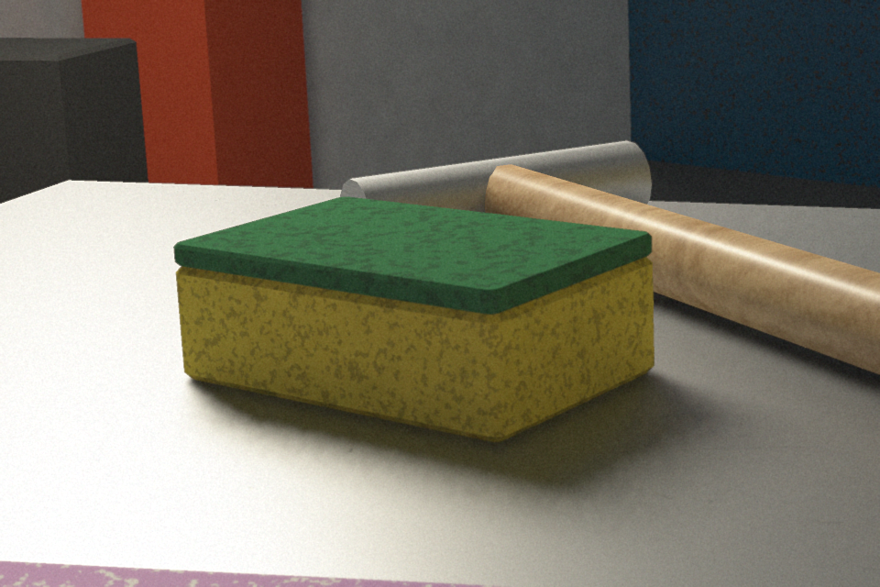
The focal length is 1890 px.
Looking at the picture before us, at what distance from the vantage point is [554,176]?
65.8cm

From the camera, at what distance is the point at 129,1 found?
3.240 metres

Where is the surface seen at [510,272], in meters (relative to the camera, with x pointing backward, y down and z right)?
(-0.452, -0.005, 0.017)

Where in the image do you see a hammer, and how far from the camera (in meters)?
(682, 245), 0.544 meters

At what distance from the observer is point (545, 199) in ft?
2.013

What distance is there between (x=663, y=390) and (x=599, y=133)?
12.980ft

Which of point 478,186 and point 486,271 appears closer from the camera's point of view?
point 486,271

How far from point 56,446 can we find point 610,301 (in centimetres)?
14.1

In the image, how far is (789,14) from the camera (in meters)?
4.100

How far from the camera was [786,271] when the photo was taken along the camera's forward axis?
50.2cm

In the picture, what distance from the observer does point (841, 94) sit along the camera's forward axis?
4.050 meters

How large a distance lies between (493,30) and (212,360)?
365.5 cm

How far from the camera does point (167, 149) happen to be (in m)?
3.284

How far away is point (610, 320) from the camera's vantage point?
475 millimetres

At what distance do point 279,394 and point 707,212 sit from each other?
24.7 cm

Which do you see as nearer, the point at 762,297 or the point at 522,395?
the point at 522,395

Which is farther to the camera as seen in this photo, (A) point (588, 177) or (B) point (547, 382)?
(A) point (588, 177)

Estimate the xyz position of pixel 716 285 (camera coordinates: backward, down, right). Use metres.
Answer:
(-0.525, -0.002, 0.077)
